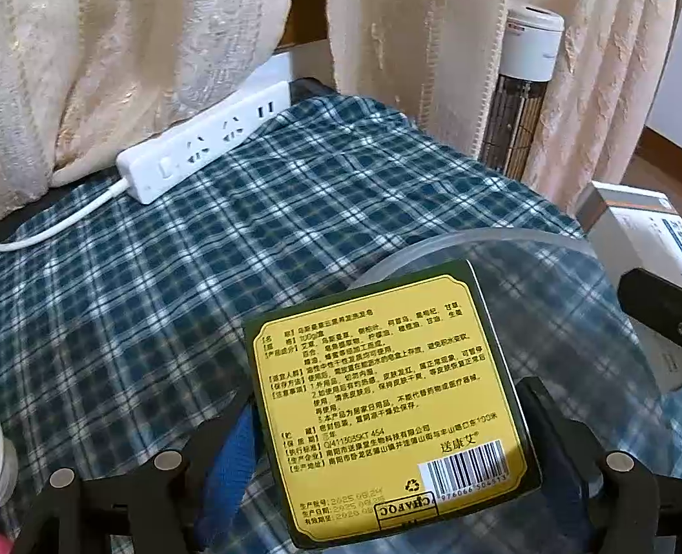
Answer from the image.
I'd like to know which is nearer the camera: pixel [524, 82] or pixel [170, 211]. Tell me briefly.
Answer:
Pixel [170, 211] is closer.
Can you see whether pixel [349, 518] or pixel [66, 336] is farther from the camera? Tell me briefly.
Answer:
It's pixel [66, 336].
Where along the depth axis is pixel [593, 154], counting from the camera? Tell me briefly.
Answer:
98 cm or so.
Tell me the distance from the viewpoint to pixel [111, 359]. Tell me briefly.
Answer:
Around 21 cm.
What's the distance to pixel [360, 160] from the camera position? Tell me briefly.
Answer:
Roughly 33 cm from the viewpoint.
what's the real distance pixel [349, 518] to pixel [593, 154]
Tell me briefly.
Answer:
That's roughly 124 cm.
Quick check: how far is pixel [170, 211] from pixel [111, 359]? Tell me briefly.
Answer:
Approximately 14 cm.
